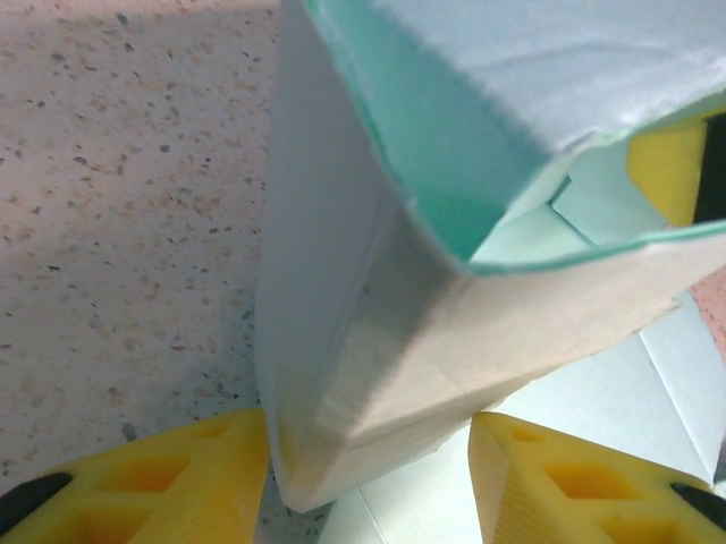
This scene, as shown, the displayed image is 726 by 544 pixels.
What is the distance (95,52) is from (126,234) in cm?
6.7

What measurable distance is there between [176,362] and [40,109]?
0.093 meters

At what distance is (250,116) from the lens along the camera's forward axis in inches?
6.46

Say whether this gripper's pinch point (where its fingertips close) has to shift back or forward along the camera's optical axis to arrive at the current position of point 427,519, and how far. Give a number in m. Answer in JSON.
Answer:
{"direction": "forward", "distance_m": 0.053}

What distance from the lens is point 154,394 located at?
13.1cm

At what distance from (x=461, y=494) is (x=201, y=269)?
11.7 cm

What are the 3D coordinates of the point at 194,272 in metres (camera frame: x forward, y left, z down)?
(0.144, 0.055, 0.000)

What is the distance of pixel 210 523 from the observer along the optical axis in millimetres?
63

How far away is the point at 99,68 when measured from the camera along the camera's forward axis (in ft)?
0.492

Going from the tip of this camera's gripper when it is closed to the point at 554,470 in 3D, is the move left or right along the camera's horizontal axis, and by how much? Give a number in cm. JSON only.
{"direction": "right", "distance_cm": 2.9}

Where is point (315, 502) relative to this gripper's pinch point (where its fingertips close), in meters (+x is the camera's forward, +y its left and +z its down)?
(0.033, 0.015, 0.032)

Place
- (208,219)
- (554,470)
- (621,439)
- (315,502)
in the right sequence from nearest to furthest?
1. (554,470)
2. (315,502)
3. (208,219)
4. (621,439)

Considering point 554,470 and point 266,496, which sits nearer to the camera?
point 554,470

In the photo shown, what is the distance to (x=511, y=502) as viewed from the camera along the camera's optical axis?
6.9 cm

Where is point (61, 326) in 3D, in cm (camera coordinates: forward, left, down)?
(12.8, 8.8, 1.6)

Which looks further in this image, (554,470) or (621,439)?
(621,439)

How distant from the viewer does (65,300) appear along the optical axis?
0.129 meters

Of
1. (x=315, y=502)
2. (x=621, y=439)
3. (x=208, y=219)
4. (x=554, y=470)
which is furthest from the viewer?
(x=621, y=439)

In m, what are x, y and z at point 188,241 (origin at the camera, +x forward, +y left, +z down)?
(0.145, 0.057, -0.010)

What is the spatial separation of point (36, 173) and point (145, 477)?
112 mm

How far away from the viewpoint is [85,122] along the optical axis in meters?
0.144

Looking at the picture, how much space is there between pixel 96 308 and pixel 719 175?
0.188 metres

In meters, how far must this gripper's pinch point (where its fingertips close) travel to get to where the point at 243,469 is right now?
0.027

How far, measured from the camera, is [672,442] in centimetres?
18.7

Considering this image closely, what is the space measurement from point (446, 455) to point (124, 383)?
0.352 ft

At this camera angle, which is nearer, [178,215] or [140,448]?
[140,448]

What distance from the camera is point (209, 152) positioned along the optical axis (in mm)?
155
